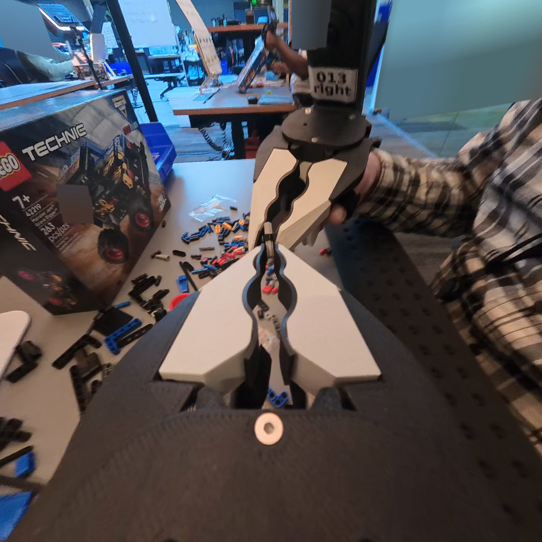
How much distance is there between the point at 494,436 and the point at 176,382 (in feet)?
0.782

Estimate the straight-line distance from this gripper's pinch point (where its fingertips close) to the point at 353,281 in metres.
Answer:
0.171

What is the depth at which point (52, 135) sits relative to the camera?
0.736 ft

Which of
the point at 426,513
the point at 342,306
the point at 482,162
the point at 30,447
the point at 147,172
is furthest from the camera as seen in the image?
the point at 147,172

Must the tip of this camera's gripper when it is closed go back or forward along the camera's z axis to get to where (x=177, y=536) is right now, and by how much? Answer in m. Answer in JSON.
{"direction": "back", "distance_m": 0.115}

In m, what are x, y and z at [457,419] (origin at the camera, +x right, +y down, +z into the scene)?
(0.145, 0.116, 0.177)

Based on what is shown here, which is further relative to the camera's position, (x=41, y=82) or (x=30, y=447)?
(x=41, y=82)

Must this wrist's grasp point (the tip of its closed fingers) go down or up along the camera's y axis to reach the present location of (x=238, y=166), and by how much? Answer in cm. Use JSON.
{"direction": "up", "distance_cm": 26.3}

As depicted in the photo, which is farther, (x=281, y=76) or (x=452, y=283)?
(x=281, y=76)

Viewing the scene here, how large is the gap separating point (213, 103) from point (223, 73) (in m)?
4.379

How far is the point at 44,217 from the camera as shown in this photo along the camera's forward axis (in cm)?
21.5

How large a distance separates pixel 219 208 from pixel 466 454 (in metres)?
0.456

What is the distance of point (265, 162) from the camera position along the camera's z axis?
0.192m

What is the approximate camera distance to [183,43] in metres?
4.596

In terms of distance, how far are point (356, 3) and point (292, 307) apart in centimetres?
17.7

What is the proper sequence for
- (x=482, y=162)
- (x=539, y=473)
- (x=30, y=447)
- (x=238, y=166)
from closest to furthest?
1. (x=539, y=473)
2. (x=30, y=447)
3. (x=482, y=162)
4. (x=238, y=166)

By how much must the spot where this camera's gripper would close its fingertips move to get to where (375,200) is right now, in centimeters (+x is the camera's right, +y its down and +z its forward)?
(13.1, -7.3, 13.4)

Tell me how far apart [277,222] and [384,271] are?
17.0cm

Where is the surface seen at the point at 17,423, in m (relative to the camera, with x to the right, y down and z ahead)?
(-0.222, 0.134, 0.199)

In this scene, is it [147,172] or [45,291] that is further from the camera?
[147,172]

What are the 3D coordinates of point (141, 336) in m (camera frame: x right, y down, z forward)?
(-0.149, 0.075, 0.260)

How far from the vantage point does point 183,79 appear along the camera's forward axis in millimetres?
4919

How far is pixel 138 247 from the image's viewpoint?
1.168ft

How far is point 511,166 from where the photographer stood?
0.222 meters

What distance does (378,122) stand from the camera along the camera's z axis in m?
3.380

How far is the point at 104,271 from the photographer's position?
28.6 centimetres

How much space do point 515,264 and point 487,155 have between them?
0.156 m
